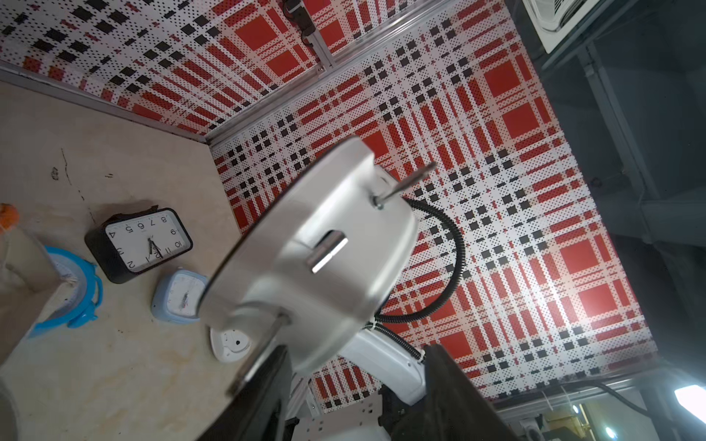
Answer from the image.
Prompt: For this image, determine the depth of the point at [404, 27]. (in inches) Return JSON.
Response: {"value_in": 26.7}

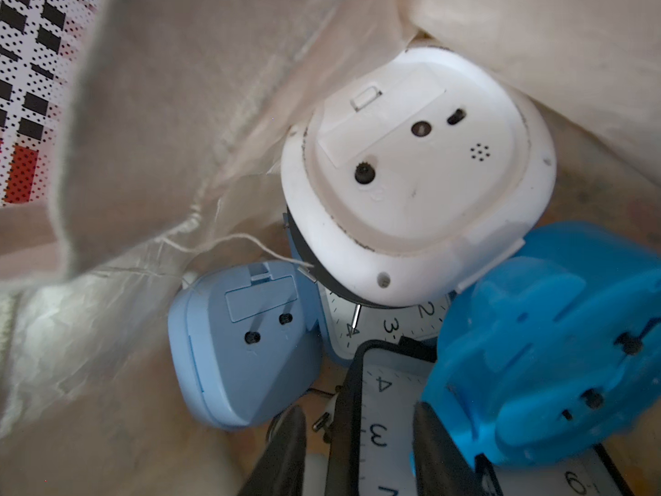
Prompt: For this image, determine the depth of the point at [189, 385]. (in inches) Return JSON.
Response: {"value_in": 7.1}

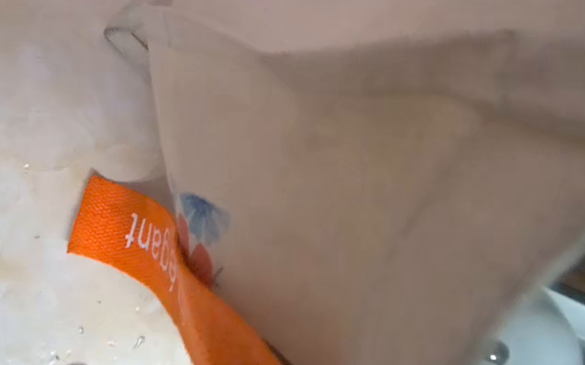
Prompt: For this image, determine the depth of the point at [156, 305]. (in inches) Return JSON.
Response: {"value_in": 9.9}

